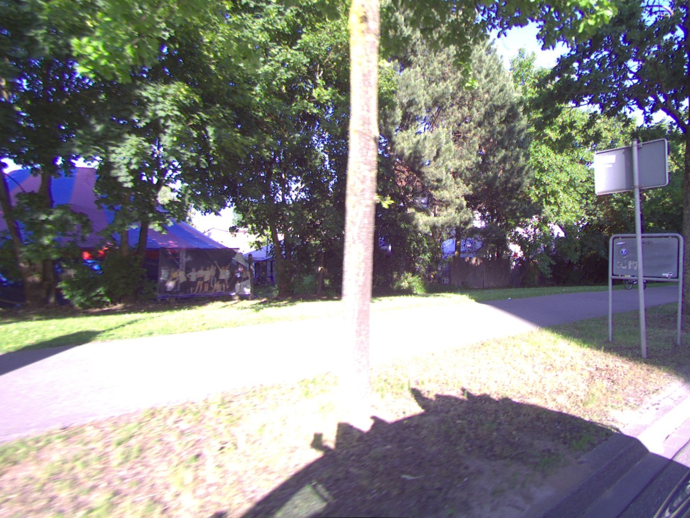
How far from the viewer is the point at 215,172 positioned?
12.7 m

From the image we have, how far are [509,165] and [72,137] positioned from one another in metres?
16.7

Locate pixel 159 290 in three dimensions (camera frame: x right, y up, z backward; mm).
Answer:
(-6216, -1012, -14666)

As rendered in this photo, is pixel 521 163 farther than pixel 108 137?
Yes

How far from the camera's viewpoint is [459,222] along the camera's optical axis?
17.6 m

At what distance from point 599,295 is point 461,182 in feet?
24.0

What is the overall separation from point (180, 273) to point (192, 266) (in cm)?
45

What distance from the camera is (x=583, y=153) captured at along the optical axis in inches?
955

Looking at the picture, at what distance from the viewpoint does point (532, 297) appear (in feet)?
42.9

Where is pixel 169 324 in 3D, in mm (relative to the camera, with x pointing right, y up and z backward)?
(-3025, -1088, -7539)

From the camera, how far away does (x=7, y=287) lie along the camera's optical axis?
53.5 ft

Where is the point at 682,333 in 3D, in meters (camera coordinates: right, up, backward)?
(5.85, -1.23, -7.20)

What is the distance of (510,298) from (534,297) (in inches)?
40.8

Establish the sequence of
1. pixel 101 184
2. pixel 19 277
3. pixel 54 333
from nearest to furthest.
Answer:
1. pixel 54 333
2. pixel 101 184
3. pixel 19 277

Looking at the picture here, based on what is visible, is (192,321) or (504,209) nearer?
(192,321)

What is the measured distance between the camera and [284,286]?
1742cm

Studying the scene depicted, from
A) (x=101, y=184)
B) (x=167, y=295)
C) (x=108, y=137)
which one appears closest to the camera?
(x=108, y=137)

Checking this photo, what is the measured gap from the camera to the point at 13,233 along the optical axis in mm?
12275

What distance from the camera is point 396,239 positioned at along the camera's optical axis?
1859 centimetres

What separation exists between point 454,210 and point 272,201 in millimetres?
8936

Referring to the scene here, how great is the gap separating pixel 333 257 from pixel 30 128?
9972 millimetres

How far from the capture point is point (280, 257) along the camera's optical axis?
669 inches
